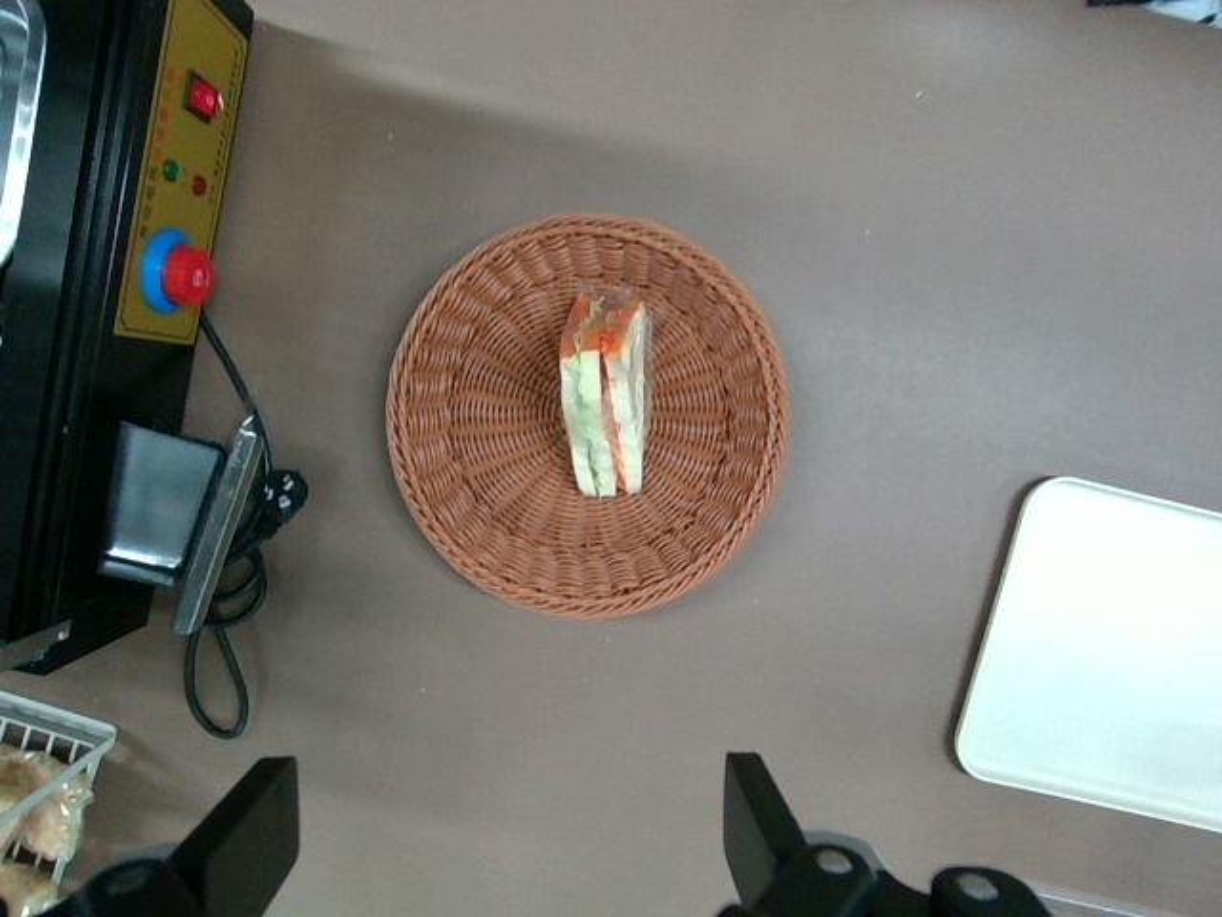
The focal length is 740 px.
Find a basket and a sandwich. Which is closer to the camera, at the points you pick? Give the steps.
Basket: at (482, 463), depth: about 57.8 cm
Sandwich: at (604, 342), depth: about 46.4 cm
Compare the depths: 46.4 < 57.8
Closer: sandwich
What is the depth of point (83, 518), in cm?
48.8
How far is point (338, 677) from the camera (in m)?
0.61
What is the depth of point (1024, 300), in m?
0.59
